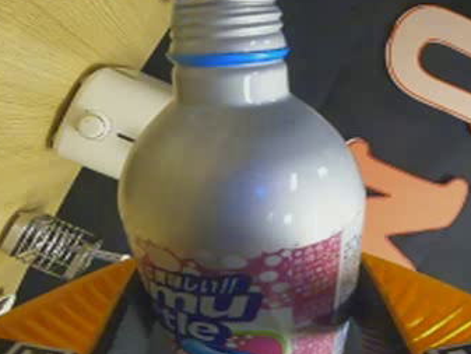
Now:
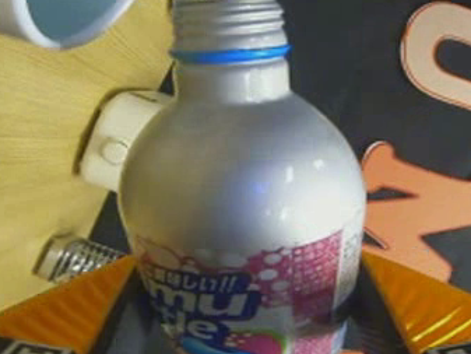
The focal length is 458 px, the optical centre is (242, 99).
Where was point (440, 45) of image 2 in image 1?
[426, 48]
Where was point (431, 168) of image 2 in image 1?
[404, 169]
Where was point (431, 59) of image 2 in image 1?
[415, 61]
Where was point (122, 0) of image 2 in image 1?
out of view
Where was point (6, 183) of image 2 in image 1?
out of view
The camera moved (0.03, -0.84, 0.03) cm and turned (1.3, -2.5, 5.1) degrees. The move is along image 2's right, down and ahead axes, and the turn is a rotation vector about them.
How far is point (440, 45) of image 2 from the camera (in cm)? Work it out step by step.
Match in image 1: (426, 48)
Lens distortion: too large to triangulate
Depth by eye ≈ 86.0 cm
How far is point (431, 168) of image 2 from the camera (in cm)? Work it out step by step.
Match in image 1: (404, 169)
Lens distortion: too large to triangulate
Depth by eye ≈ 85.5 cm
